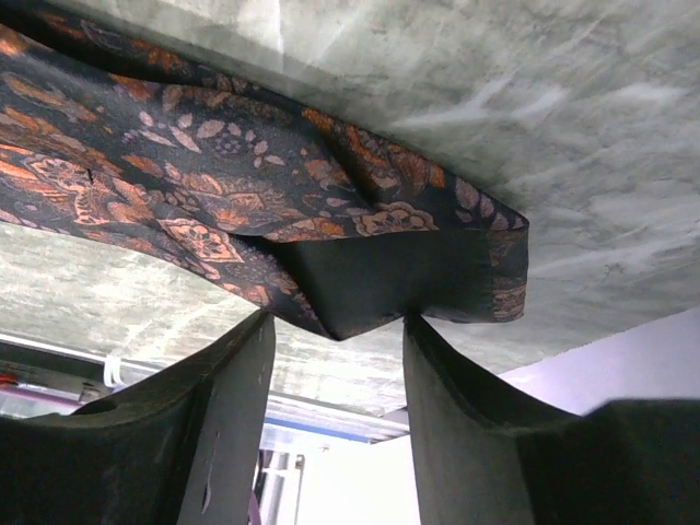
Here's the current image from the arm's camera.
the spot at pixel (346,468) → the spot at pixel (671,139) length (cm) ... 39
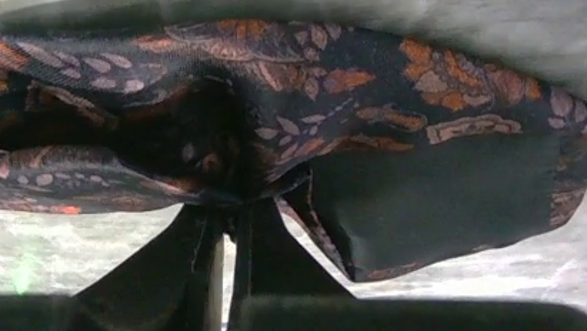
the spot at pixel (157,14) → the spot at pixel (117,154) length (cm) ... 3
